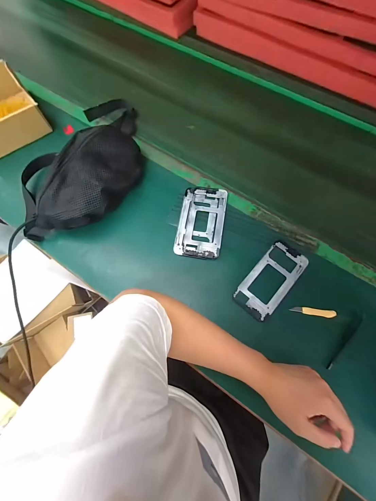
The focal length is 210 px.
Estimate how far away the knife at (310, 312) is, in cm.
38.3
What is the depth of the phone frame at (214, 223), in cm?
44.7
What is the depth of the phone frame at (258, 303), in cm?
40.4
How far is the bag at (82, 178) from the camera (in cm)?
43.5
